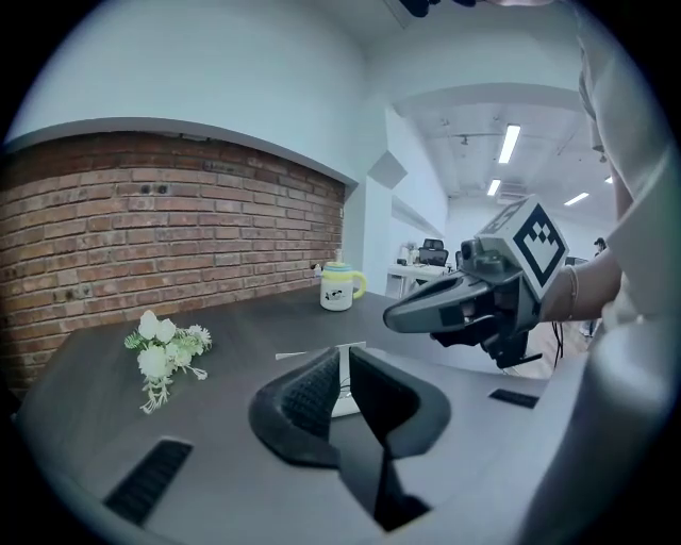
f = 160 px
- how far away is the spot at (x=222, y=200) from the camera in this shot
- 56.4 centimeters.
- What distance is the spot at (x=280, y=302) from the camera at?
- 58.8 centimeters.
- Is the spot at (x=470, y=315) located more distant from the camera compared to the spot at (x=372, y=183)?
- No.
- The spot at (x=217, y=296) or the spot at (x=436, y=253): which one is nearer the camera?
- The spot at (x=217, y=296).
